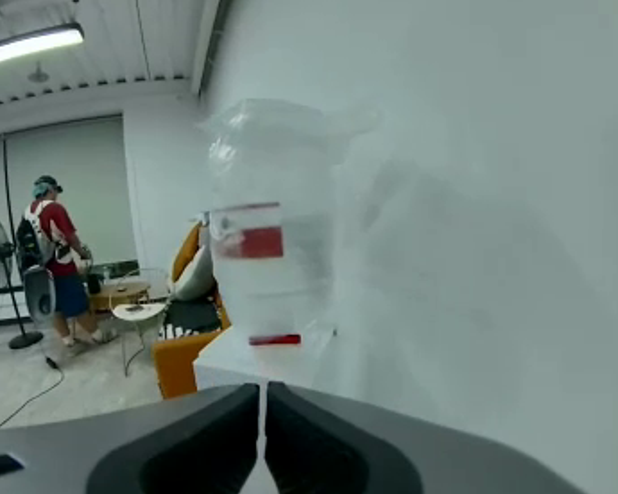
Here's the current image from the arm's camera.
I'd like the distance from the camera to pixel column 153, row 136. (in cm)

Approximately 287 centimeters.

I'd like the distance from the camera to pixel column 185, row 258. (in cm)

Approximately 216 centimeters.

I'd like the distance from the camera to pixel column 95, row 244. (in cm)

Approximately 283 centimeters.

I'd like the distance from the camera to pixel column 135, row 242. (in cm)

Approximately 295 centimeters.

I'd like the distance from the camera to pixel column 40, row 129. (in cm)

Approximately 232 centimeters.

